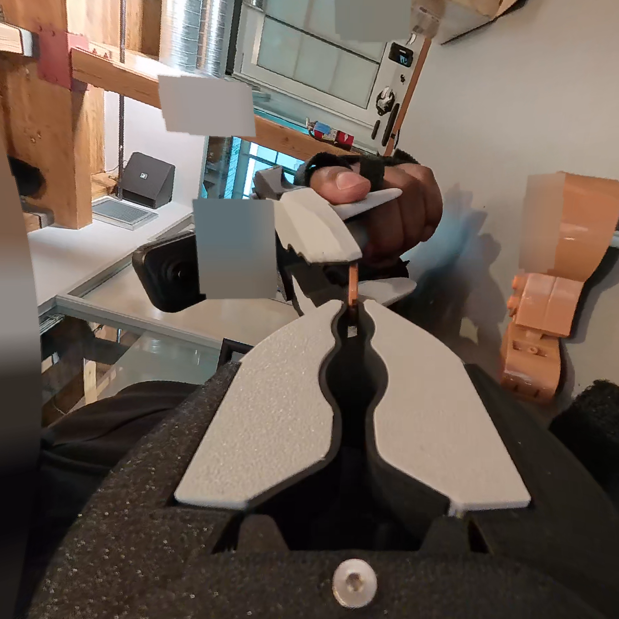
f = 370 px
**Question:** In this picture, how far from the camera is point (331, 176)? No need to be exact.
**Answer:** 17 centimetres

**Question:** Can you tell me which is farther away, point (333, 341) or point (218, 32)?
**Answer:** Point (218, 32)

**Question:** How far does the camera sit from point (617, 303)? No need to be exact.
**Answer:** 10 centimetres

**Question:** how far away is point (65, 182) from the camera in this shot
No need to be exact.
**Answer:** 334 centimetres

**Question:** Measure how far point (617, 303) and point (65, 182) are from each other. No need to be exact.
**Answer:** 396 centimetres

